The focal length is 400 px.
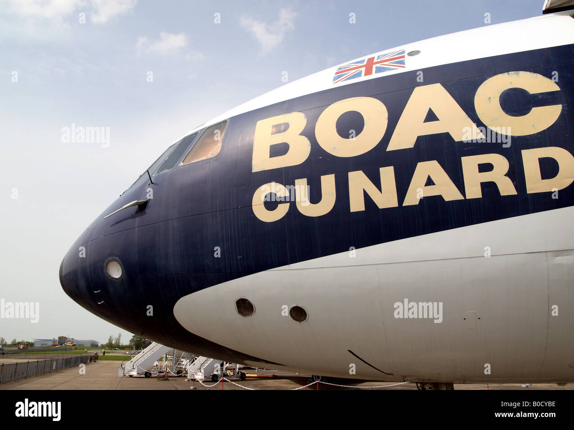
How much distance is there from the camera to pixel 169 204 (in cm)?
614

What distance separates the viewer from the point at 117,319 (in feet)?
21.6

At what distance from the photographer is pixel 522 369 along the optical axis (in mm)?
4621

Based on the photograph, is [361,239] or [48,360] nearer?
[361,239]

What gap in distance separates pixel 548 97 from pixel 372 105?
1.99 meters

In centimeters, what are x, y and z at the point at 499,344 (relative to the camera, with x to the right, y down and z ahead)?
(238, 145, 446)

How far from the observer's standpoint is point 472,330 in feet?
14.6

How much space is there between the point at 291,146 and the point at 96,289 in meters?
3.99

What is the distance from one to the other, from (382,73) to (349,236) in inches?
92.7

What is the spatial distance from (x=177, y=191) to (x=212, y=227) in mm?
1011

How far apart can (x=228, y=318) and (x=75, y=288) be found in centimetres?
322

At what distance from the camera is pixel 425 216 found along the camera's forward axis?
459 centimetres

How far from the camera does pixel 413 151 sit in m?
4.78

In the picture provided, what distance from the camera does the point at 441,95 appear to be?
491 cm

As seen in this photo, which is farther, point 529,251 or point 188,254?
point 188,254

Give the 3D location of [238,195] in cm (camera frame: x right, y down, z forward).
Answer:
(-69, -27, 561)

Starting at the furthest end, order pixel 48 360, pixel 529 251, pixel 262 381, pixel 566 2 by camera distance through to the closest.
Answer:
pixel 48 360
pixel 262 381
pixel 566 2
pixel 529 251

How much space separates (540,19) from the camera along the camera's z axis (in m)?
5.23

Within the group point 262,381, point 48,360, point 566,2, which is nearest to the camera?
point 566,2

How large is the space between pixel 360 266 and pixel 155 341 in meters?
3.91

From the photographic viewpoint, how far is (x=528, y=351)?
4.41 meters

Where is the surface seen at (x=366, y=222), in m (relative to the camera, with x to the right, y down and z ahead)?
(0.96, 0.09, 4.80)

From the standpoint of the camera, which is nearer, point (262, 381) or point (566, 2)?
point (566, 2)
